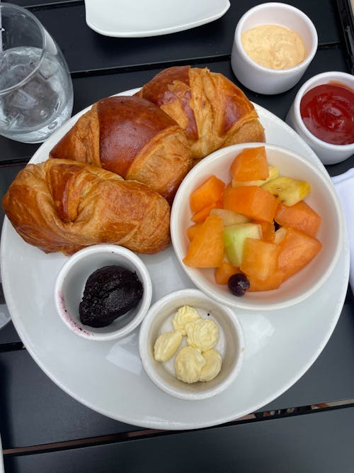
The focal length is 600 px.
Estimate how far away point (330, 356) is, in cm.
49.3
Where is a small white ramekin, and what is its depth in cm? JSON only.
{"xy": [224, 347], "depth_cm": 45.0}
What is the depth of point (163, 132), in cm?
43.0
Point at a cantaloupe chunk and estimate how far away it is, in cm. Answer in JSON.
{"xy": [250, 202], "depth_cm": 41.9}
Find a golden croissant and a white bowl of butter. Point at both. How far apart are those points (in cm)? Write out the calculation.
Golden croissant: pixel (130, 142), depth ≈ 43.1 cm
White bowl of butter: pixel (191, 345), depth ≈ 44.2 cm
Difference in the image plane ≈ 15.4 cm
Depth difference = 44.2 - 43.1 = 1.1 cm
Distance = √(difference in the image plane² + depth difference²) = √(15.4² + 1.1²) = 15.4 cm
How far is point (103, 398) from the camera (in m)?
0.434
